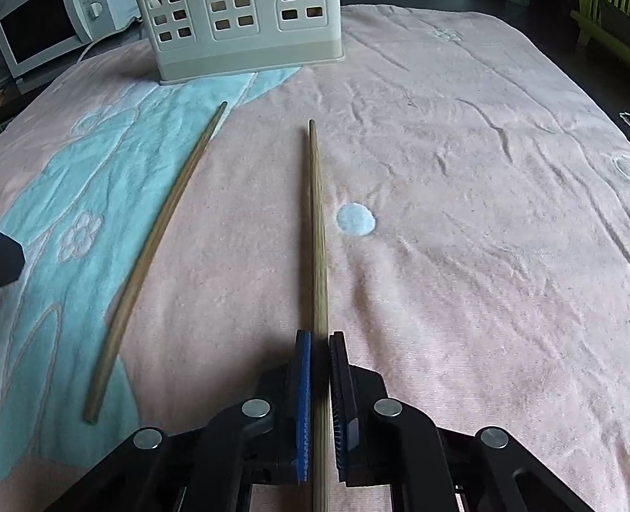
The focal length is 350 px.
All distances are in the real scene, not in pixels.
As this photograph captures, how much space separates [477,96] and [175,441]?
0.977 ft

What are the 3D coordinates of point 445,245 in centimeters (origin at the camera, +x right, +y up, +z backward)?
(6.2, 0.5, -15.7)

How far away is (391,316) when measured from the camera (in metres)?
0.14

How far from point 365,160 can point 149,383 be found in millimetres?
164

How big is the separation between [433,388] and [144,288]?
0.14m

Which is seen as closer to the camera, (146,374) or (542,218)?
(146,374)

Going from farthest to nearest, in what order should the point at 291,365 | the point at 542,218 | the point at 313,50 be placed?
1. the point at 313,50
2. the point at 542,218
3. the point at 291,365

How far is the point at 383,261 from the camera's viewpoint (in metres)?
0.15

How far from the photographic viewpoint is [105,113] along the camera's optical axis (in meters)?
0.29

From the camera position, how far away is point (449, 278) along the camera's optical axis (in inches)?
5.75

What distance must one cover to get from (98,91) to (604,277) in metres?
0.52

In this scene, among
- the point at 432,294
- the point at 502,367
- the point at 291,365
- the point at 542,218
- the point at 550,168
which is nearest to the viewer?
the point at 291,365

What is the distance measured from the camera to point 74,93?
1.159ft

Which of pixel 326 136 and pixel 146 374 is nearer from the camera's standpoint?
pixel 146 374

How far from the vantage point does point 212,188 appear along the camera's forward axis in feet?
0.64

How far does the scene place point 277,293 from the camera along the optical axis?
0.492 ft

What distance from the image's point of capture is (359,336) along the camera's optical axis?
13.5cm

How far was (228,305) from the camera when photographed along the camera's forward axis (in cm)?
14.8

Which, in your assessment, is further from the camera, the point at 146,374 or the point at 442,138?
the point at 442,138

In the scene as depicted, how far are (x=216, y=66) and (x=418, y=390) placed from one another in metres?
0.32

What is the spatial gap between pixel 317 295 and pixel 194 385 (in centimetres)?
6.4

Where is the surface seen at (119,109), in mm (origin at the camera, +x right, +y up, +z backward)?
(-196, 147, -287)

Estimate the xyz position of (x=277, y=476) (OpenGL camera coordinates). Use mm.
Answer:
(-8, -49, -66)
